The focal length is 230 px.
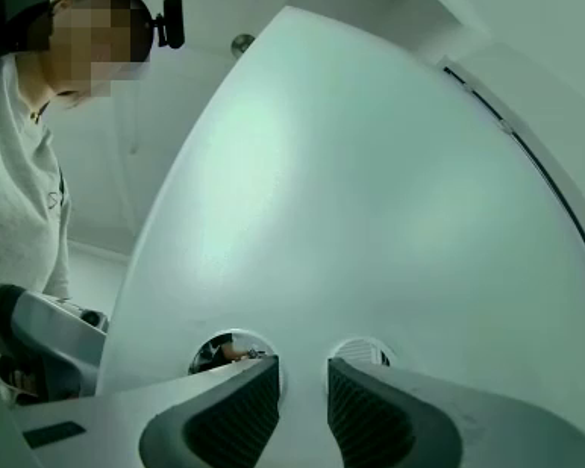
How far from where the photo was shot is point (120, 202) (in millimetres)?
3480

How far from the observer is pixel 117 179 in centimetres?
307.3

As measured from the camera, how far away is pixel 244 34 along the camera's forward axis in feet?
4.20

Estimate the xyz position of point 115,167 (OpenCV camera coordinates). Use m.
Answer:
(-2.624, -1.014, 2.889)

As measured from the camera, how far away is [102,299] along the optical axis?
380.7cm

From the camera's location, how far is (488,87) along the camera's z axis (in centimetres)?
65.6

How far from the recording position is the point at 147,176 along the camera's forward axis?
3145 millimetres

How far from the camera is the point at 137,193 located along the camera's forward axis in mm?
3375

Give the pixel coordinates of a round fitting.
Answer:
(359, 352)

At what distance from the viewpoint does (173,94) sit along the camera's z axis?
85.90 inches
